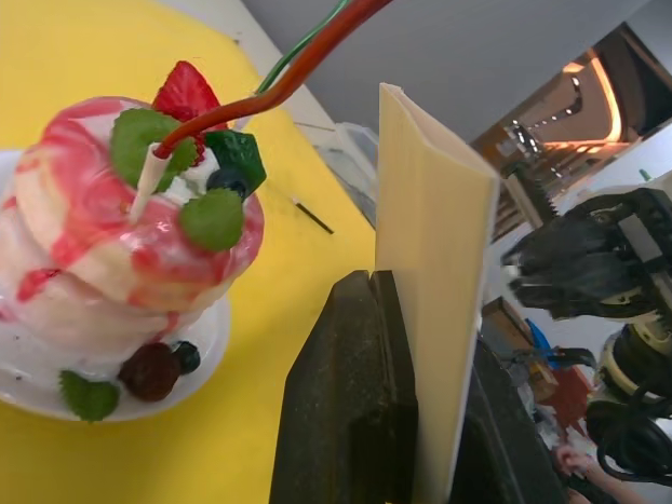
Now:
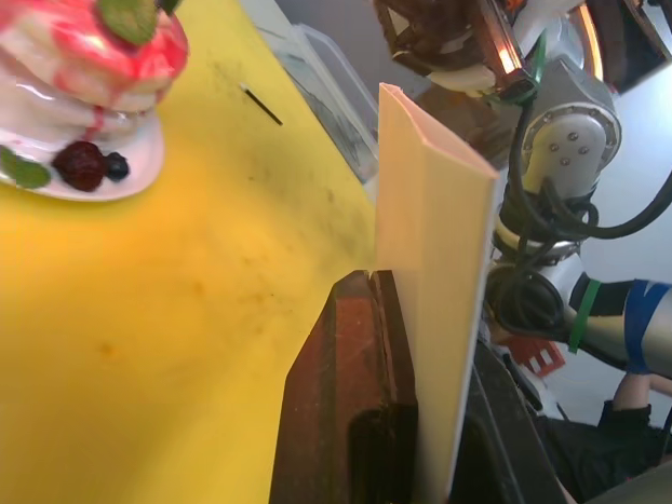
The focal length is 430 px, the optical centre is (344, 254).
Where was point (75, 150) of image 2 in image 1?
[143, 361]
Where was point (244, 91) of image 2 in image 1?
[296, 204]
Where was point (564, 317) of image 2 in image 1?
out of view
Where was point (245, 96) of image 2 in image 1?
[297, 210]
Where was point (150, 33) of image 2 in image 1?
[237, 236]
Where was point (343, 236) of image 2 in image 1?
hidden
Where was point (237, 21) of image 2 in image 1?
[280, 124]
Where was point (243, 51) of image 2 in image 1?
[289, 156]
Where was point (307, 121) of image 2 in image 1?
[354, 220]
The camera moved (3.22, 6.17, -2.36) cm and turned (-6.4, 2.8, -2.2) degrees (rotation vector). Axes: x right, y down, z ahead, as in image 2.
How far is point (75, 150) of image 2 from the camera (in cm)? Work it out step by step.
In image 1: (143, 361)
Lens distortion: small
With the camera's turn undone = (143, 361) rotated by (6.4, -2.8, 2.2) degrees = (118, 305)
Parallax in y = 305 − 150 = 155 px
Pixels from centre = 305 − 254 = 51 px
Depth = (focal length × move down − pixels from centre × move ahead) ÷ parallax = (430 × 6.17 − 51 × (-2.36)) ÷ 155 = (2653.1 − (-120.36)) ÷ 155 = 2773.46 ÷ 155 = 17.9 cm
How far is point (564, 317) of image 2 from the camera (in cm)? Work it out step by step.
In image 1: out of view, so can't triangulate
Depth by eye ≈ 33.5 cm
